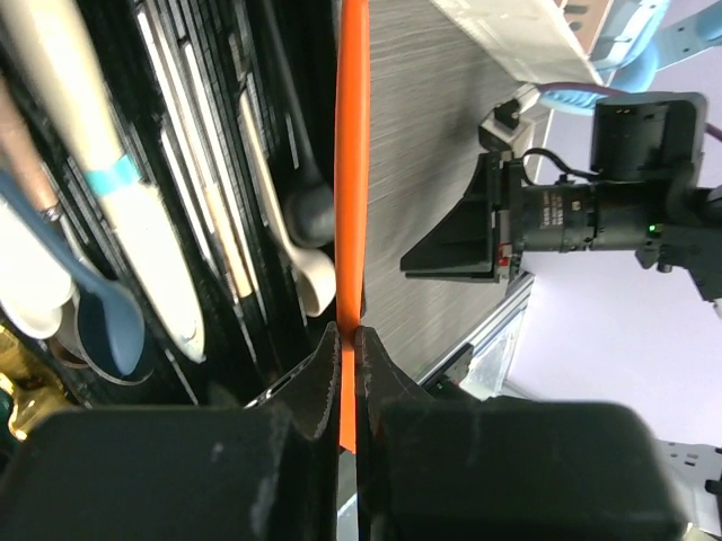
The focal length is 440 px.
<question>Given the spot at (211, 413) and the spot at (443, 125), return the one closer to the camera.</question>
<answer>The spot at (211, 413).</answer>
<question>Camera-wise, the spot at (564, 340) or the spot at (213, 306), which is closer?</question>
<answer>The spot at (213, 306).</answer>
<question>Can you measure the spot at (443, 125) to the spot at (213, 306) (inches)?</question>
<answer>About 10.0 inches.</answer>
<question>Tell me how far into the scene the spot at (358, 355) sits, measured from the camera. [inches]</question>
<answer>About 4.4 inches.</answer>
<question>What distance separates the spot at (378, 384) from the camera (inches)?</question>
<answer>About 3.5 inches.</answer>
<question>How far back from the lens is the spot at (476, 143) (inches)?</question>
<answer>About 17.7 inches.</answer>
